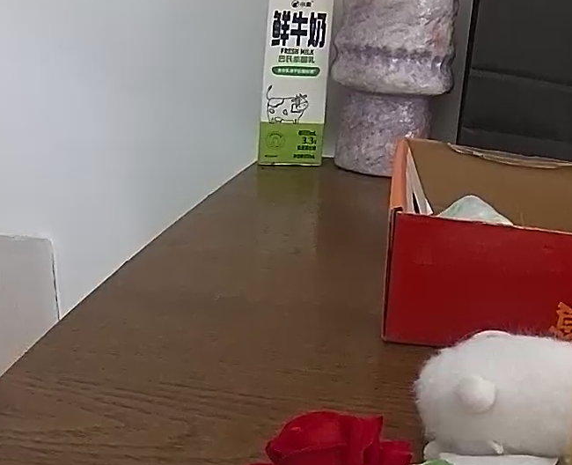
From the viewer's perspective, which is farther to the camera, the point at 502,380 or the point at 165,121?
the point at 165,121

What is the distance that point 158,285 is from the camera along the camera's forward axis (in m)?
0.42

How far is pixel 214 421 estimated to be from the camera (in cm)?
27.5

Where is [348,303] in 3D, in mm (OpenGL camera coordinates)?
(38, -43, -396)

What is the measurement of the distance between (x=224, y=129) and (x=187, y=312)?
525mm

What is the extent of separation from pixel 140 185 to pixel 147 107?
0.11 m

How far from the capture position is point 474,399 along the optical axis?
0.711 ft

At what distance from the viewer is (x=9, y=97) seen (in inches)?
36.80

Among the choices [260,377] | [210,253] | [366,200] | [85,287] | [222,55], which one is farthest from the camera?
[85,287]

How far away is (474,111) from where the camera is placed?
2.223 ft

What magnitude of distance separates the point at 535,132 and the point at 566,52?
0.314ft

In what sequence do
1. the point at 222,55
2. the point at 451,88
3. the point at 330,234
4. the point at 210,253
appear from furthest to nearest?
the point at 222,55 → the point at 451,88 → the point at 330,234 → the point at 210,253

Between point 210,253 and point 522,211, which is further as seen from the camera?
point 522,211

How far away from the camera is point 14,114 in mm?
941

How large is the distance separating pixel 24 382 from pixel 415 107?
52.8 centimetres

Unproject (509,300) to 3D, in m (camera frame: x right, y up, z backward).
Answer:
(0.113, -0.034, -0.321)

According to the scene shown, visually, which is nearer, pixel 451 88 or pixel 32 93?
pixel 451 88

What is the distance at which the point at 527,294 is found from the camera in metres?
0.32

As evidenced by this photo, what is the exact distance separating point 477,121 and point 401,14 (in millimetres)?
141

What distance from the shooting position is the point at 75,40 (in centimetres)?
88.6

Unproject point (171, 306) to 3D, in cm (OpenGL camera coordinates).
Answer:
(-6.9, -4.2, -38.7)

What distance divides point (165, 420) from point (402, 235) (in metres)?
0.14

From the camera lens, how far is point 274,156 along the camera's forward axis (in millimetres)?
757
